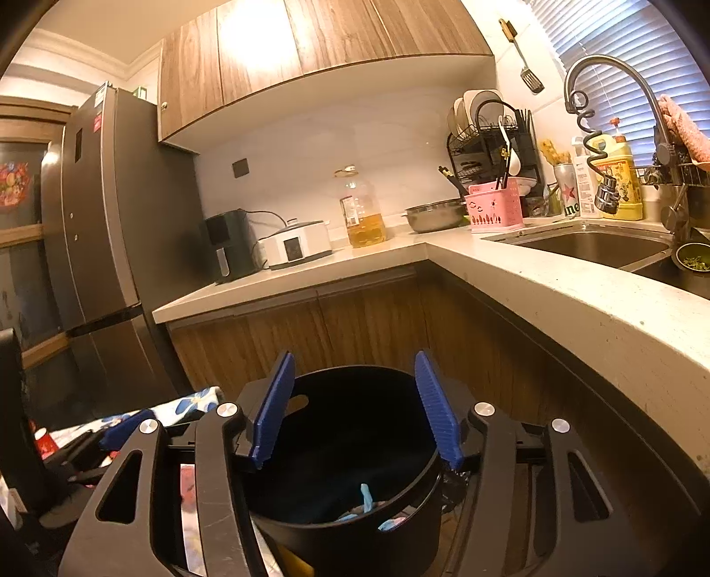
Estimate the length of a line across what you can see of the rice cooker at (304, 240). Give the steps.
True span: about 26.3 cm
Endpoints: (263, 251), (328, 235)
Span in the image = sqrt((328 - 263)^2 + (251 - 235)^2) = 67 px
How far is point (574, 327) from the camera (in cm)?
15.8
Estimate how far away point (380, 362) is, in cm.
83.1
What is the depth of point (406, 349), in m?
0.82
